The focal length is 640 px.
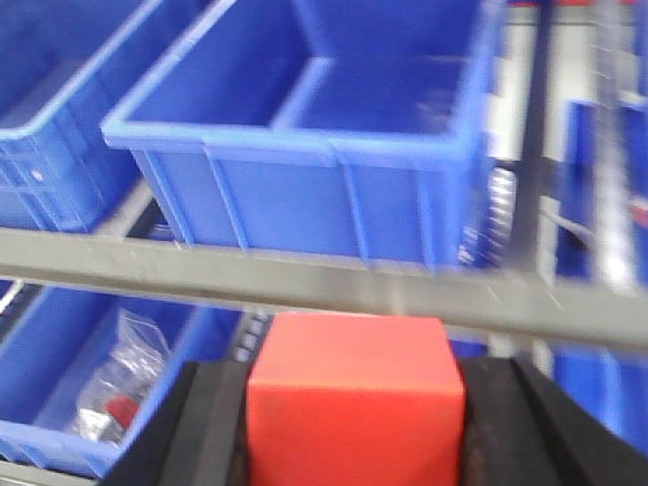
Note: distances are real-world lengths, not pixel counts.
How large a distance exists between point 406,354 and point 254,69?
0.82m

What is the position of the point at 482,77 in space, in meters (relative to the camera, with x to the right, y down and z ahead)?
(0.152, -0.159, 0.605)

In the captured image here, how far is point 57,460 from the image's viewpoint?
124.1 cm

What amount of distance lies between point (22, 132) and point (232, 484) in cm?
68.1

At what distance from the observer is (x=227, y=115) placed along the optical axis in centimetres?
83.1

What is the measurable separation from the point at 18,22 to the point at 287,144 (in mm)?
719

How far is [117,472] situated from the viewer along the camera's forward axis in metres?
0.08

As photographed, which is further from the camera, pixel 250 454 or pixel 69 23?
pixel 69 23

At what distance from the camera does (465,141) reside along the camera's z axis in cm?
53.3

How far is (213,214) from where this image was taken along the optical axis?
0.69 meters

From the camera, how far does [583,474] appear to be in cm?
7.5

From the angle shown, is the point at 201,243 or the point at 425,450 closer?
the point at 425,450

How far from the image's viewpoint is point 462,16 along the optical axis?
2.974 feet

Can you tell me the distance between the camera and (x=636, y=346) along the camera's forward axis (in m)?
0.60

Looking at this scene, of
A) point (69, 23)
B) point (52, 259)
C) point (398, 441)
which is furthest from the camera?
point (69, 23)

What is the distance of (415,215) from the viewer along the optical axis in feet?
1.92

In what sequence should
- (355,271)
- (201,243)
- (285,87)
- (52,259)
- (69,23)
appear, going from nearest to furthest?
(355,271), (201,243), (52,259), (285,87), (69,23)

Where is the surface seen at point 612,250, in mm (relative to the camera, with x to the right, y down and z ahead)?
(277, 7, 608)

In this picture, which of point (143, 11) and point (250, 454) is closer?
point (250, 454)

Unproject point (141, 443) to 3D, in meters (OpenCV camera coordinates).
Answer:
(-0.024, 0.027, 0.088)

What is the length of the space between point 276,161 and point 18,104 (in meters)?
0.68

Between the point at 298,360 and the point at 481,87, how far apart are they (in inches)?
21.24

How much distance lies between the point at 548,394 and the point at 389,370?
25 millimetres
